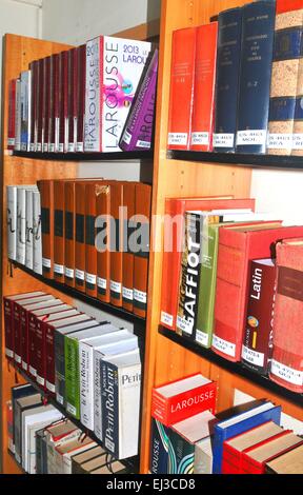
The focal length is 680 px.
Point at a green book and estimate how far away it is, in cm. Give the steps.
Position in the image: (76, 364)
Endpoints: (67, 412), (87, 329)
Span in pixels = √((87 - 67)² + (412 - 329)²) = 85 px
True span ≈ 20.9 cm
Distance = focal length · true span / span in pixels = 680 · 20.9 / 85 = 167.2 cm
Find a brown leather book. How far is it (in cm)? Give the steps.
Position in the image: (143, 250)
Endpoints: (140, 315), (144, 184)
Span in pixels = √((144 - 140)² + (315 - 184)²) = 131 px
True span ≈ 27.7 cm
Distance = focal length · true span / span in pixels = 680 · 27.7 / 131 = 143.8 cm
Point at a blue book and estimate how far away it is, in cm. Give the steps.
Position in the image: (227, 79)
Endpoints: (224, 151), (230, 8)
Span in pixels = √((230 - 224)² + (151 - 8)²) = 143 px
True span ≈ 26.3 cm
Distance = focal length · true span / span in pixels = 680 · 26.3 / 143 = 125.1 cm
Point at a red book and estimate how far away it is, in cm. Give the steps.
Position in the image: (177, 242)
Endpoints: (161, 323), (205, 197)
Span in pixels = √((205 - 161)² + (323 - 197)²) = 133 px
True span ≈ 27.0 cm
Distance = focal length · true span / span in pixels = 680 · 27.0 / 133 = 138.0 cm
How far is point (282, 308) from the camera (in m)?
1.176
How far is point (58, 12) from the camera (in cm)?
212.5
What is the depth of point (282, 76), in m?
1.177
